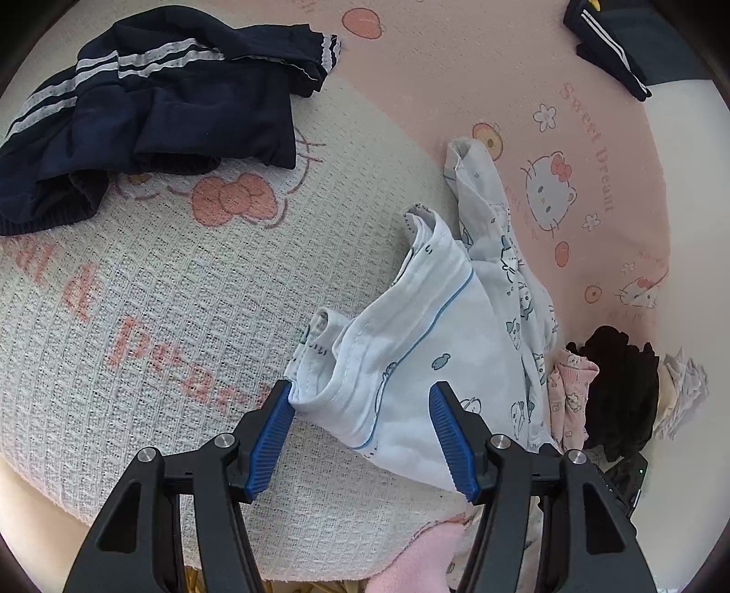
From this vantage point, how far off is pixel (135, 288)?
Maybe 0.087 metres.
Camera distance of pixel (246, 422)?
I'd say 0.082 metres.
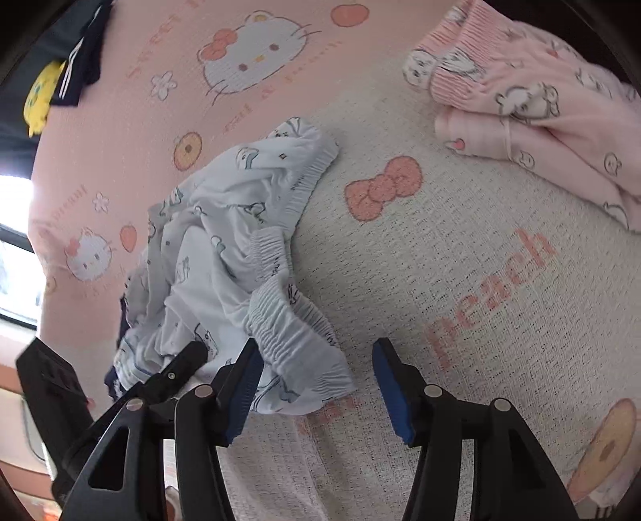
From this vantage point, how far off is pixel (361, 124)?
Maybe 0.159 metres.
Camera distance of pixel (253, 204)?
I'd say 0.166 metres.
